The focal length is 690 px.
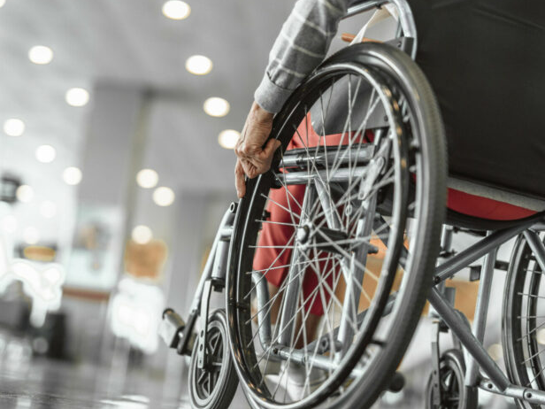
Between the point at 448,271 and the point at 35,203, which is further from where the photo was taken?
the point at 35,203

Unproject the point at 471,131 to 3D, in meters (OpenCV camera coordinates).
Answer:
(0.28, -0.10, 0.96)

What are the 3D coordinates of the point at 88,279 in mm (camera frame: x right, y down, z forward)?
(-1823, 742, 6778)

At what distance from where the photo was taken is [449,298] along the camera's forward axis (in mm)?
1410

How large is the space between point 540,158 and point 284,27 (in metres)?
0.43

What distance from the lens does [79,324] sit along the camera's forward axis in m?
6.63

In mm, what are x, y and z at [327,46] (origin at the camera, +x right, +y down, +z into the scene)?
(84, -242, 1050)

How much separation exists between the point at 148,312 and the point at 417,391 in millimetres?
14261

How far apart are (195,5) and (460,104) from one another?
4.41 metres

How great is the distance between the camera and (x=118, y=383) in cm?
340

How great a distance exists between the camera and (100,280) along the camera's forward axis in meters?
6.80

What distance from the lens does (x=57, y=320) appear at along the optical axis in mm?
6580

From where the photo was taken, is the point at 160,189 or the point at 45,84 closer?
the point at 45,84

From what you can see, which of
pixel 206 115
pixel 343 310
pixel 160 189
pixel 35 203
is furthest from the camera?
pixel 35 203

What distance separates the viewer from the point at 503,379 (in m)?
1.13

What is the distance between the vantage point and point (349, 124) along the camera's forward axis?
98 cm

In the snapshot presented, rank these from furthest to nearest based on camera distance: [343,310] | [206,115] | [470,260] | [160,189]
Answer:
[160,189], [206,115], [470,260], [343,310]

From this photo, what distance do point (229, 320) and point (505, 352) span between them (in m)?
0.60

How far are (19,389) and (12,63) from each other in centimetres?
605

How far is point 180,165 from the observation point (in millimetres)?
9985

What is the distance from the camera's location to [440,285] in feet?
4.25

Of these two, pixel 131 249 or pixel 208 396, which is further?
pixel 131 249

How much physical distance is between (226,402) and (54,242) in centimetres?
2120
